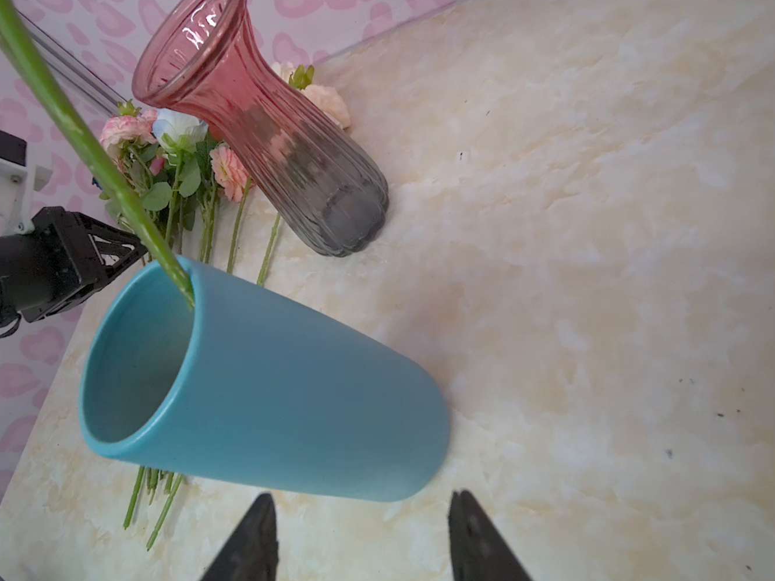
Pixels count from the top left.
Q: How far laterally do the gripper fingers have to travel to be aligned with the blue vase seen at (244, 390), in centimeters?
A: 3.9 centimeters left to line up with the blue vase seen at (244, 390).
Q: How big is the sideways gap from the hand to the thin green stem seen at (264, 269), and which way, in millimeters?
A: Roughly 107 millimeters left for the thin green stem seen at (264, 269).
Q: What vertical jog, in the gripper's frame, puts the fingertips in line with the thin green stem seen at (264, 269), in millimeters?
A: For the arm to point straight at the thin green stem seen at (264, 269), its up/down shift in gripper coordinates is 97 millimeters down.
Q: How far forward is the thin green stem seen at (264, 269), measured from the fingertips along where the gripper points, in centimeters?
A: Around 35.9 centimeters to go.
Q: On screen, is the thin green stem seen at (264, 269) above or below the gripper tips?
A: The thin green stem seen at (264, 269) appears above the gripper tips in the image.
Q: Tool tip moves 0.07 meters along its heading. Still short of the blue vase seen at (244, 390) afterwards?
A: no
